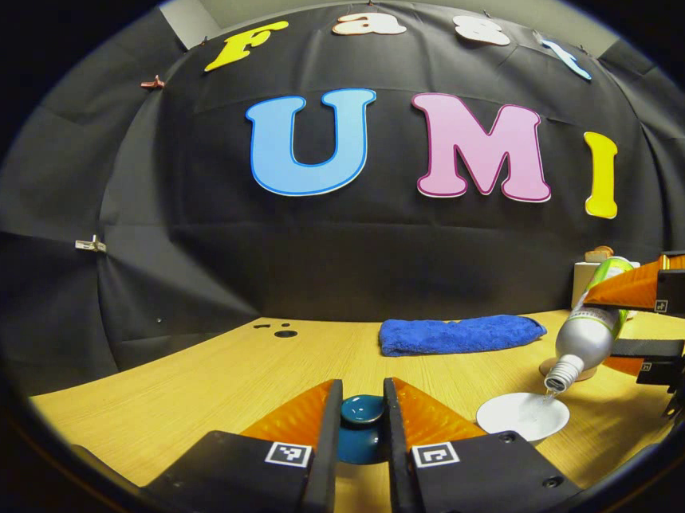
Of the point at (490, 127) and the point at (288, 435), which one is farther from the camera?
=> the point at (490, 127)
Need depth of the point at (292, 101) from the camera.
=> 58.2 cm
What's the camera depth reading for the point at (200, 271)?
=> 67.7 cm
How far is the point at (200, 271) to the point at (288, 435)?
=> 72.5 cm
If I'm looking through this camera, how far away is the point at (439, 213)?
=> 58.7 cm
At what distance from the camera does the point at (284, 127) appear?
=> 59.2 cm
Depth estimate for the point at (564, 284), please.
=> 55.6 cm
